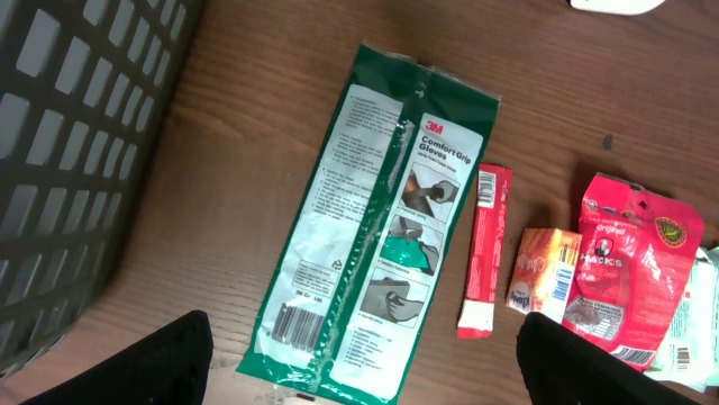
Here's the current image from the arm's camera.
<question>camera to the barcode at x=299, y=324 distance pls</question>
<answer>0.299 m</answer>
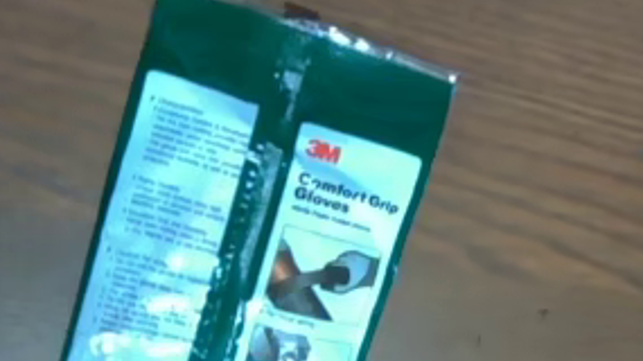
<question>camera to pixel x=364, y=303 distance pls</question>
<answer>0.352 m</answer>
